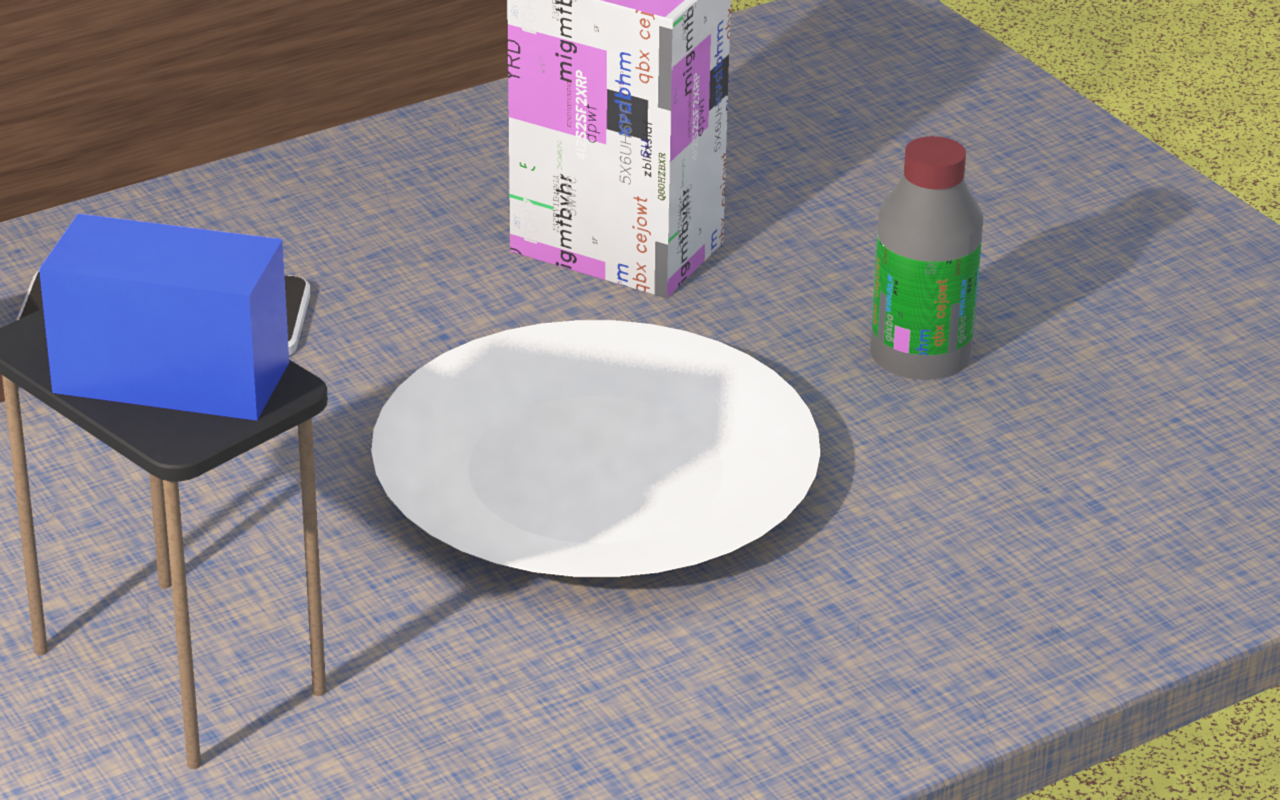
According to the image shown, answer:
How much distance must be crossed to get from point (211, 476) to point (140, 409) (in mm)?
246

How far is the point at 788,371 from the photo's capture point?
5.441 ft

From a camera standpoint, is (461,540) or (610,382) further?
(610,382)

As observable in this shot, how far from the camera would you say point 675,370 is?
1636 mm

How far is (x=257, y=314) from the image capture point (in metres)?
1.309

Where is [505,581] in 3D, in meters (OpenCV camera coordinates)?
(-0.062, 0.084, 1.510)

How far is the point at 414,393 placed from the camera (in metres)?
1.606

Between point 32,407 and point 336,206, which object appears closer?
point 32,407

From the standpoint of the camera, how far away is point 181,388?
52.22 inches

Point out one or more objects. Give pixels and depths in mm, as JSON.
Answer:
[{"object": "bottle", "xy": [927, 265], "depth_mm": 1615}, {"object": "plate", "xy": [595, 448], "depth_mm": 1593}]

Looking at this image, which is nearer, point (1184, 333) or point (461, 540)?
point (461, 540)

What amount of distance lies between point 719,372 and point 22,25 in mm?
651

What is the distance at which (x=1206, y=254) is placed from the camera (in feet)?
5.767

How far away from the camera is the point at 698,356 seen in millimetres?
1640

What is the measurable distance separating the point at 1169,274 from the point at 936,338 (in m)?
0.171

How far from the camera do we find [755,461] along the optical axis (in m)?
1.575

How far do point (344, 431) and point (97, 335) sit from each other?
30.1 cm

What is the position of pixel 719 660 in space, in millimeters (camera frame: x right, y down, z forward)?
(36, 117, 1464)
